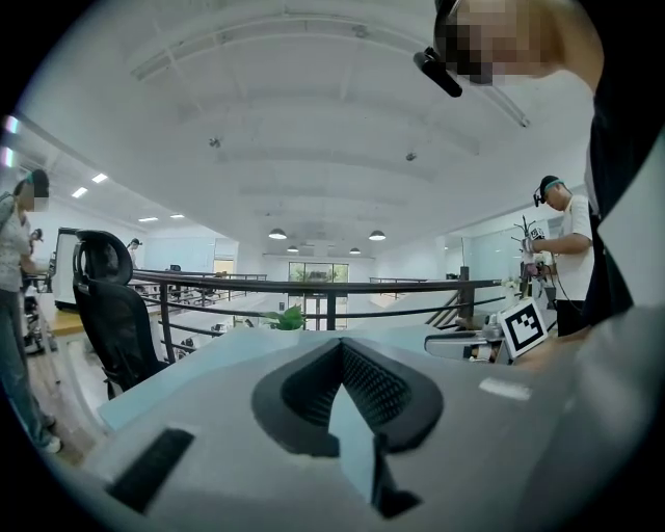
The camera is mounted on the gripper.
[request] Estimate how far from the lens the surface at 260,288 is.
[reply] 996 mm.
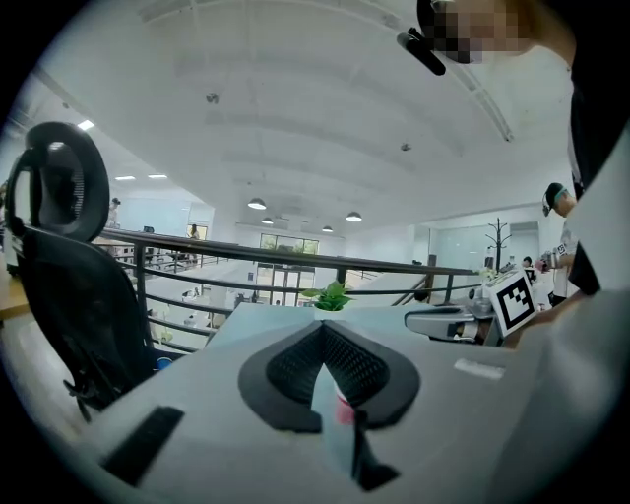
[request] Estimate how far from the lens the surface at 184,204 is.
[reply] 4233 mm.
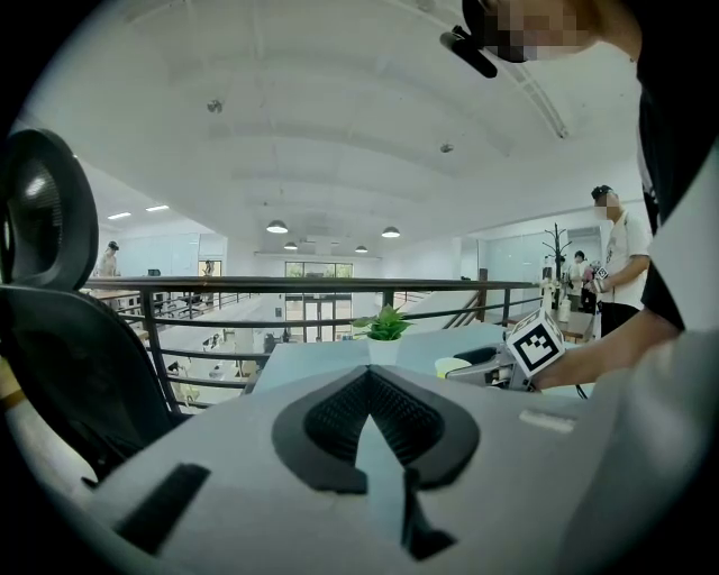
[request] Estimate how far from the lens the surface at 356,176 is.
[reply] 3922 mm.
